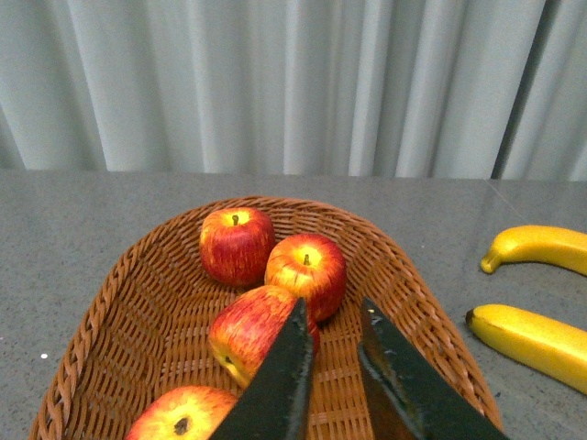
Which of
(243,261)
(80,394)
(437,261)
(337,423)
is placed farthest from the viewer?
(437,261)

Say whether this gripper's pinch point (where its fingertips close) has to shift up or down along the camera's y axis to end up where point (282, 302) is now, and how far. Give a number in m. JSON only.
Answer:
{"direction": "down", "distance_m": 0.029}

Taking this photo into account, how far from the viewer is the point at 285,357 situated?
0.238 feet

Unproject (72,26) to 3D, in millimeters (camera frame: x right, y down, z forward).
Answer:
(-325, -295, 535)

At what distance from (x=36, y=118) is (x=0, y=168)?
0.140 m

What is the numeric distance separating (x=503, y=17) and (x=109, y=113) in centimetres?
59.0

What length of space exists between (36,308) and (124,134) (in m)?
0.336

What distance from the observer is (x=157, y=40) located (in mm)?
549

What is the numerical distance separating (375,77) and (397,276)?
35.6cm

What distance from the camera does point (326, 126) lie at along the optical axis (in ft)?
1.988

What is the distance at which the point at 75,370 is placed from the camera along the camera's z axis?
0.679 feet

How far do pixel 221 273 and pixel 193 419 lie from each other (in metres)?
0.154

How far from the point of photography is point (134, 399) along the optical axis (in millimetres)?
241

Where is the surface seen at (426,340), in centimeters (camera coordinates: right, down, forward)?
(8.9, 7.7, 24.3)

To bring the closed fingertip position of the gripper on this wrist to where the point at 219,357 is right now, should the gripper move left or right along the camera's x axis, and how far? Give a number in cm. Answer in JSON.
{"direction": "left", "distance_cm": 5.7}

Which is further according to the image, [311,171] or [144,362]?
[311,171]

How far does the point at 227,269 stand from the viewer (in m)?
0.311

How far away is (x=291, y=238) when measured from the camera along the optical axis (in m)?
0.307

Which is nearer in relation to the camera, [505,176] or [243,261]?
[243,261]

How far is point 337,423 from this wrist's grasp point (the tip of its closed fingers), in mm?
175

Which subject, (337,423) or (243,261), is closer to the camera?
(337,423)

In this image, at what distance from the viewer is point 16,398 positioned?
263 mm

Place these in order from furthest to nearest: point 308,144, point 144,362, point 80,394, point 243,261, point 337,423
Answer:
point 308,144, point 243,261, point 144,362, point 337,423, point 80,394

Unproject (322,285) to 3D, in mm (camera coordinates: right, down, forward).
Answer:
(22, 45, 276)

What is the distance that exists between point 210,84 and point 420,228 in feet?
1.193

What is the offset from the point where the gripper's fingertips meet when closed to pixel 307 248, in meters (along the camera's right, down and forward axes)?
(0.003, -0.002, 0.196)

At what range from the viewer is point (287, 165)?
2.031 feet
